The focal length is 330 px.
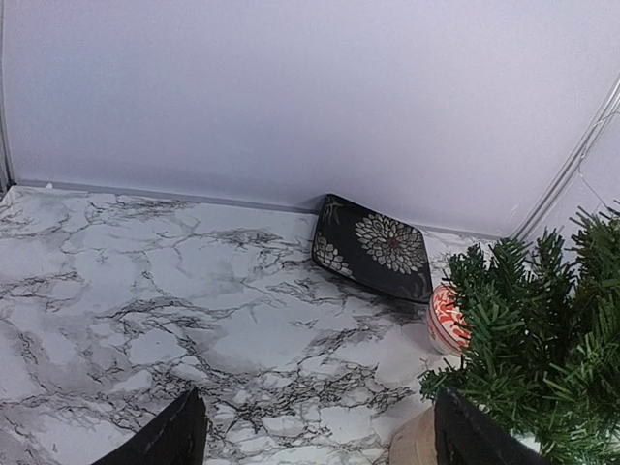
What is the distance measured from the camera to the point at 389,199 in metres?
0.617

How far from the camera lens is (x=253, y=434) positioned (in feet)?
0.841

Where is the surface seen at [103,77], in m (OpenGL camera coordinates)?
(-0.285, 0.215, -0.336)

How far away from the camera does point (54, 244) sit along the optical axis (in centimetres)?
31.3

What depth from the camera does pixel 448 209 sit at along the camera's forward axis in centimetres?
68.3

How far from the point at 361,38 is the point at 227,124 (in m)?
0.229

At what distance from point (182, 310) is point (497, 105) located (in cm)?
62.4

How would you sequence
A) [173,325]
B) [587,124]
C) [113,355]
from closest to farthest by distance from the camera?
[113,355], [173,325], [587,124]

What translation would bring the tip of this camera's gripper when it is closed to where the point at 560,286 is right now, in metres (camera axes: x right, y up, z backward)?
(0.147, 0.024, -0.066)

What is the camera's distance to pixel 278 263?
0.434 m

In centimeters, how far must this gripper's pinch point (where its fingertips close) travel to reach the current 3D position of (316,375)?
25.2

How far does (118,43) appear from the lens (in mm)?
314

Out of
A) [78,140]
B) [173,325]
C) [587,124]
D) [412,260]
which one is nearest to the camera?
[173,325]

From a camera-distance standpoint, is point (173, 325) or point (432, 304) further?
point (432, 304)

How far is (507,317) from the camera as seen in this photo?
145mm

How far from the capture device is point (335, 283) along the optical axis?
444 millimetres

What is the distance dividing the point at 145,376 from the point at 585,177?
1008mm

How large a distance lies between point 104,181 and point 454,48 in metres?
0.598

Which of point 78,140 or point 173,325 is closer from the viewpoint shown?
point 173,325

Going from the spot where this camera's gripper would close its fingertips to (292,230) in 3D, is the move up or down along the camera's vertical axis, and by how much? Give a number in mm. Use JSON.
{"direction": "up", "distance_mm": 66}

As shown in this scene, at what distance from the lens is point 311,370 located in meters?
0.330

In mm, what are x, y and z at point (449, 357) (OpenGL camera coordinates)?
(186, -165, -408)

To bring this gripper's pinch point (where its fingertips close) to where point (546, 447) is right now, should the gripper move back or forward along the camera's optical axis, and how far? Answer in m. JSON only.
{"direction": "forward", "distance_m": 0.067}

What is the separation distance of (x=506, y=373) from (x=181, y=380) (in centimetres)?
26.8

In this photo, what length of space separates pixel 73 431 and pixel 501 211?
910 mm

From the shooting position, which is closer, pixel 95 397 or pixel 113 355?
pixel 95 397

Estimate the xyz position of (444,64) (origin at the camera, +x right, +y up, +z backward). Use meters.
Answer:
(0.206, 0.281, -0.448)
